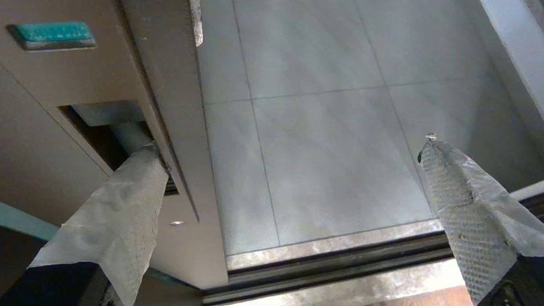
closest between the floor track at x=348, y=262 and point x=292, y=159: The floor track at x=348, y=262
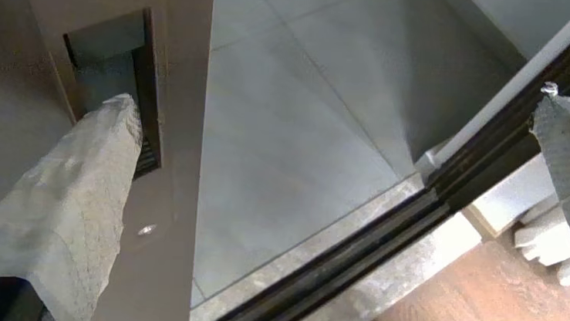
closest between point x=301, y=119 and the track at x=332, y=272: The track at x=332, y=272
